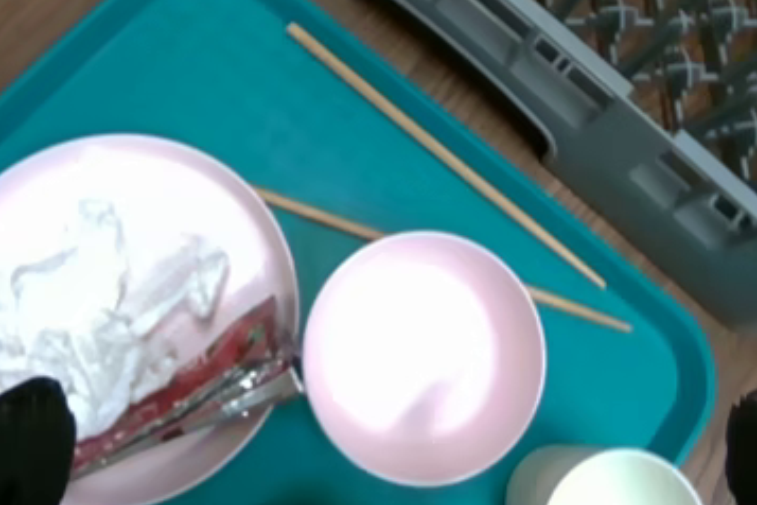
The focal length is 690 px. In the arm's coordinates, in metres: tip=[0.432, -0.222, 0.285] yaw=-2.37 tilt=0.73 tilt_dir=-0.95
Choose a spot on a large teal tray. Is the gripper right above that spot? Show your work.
Large teal tray: pixel (181, 66)
Spot straight below the gripper: (328, 375)
Offset right in the picture ≈ -0.091 m
Offset up in the picture ≈ 0.171 m
Picture right, in the arm's axes = (cos(yaw), sin(yaw)) = (cos(-2.37), sin(-2.37)) = (-0.717, -0.697)
Picture up, in the arm's axes = (-sin(yaw), cos(yaw)) = (0.697, -0.717)
Move = offset right · picture right + offset up · picture up = -0.091 · (-0.717, -0.697) + 0.171 · (0.697, -0.717) = (0.184, -0.059) m
New position = tip + move = (0.432, -0.222) + (0.184, -0.059) = (0.616, -0.281) m
Length of the move = √(0.184² + (-0.059)²) = 0.193 m
Lined up (within 0.02 m)? 0.193 ≥ 0.02, so no
